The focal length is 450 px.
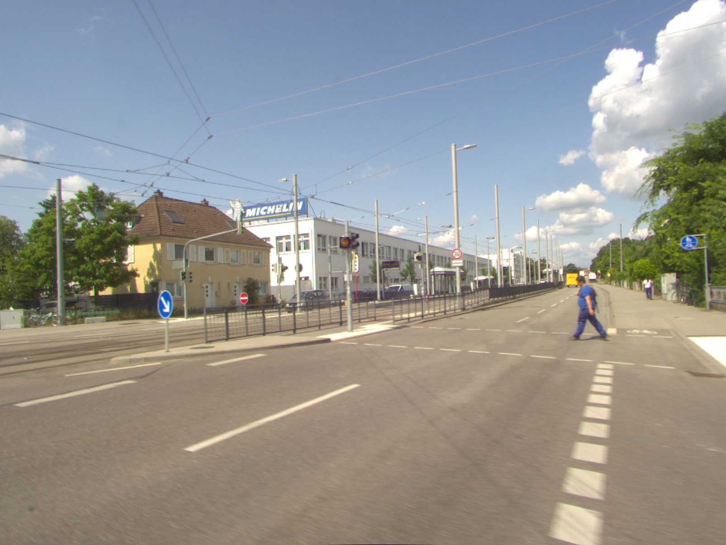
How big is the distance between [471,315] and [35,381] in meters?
18.0

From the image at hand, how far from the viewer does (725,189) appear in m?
20.6

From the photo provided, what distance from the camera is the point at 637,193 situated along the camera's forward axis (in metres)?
27.7

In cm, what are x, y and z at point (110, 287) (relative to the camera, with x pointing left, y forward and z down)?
(2085, 3762, 118)

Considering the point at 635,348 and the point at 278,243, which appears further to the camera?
the point at 278,243

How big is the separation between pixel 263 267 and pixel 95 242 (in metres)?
17.5

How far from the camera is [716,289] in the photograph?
60.7 ft

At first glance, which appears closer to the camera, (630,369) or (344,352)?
(630,369)

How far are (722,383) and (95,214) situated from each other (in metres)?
35.1

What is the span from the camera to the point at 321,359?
9036 mm

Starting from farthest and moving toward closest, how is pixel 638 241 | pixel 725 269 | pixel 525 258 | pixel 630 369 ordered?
pixel 638 241 → pixel 525 258 → pixel 725 269 → pixel 630 369

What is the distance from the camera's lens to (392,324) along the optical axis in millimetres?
16701

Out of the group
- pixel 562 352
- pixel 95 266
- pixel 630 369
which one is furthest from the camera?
pixel 95 266

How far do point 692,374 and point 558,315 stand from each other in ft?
44.8

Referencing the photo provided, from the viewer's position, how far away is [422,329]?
1529cm

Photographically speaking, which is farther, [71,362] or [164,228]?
[164,228]

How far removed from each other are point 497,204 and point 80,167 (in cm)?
2806

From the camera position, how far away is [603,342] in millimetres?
11641

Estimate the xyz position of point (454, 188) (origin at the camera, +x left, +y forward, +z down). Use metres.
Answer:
(-5.02, 24.33, -4.40)

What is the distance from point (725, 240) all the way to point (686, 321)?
4.43 meters

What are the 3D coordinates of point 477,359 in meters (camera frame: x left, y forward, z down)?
(-2.39, 9.18, 1.73)

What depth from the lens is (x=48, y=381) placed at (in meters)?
7.52

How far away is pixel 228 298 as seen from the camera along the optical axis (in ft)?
134
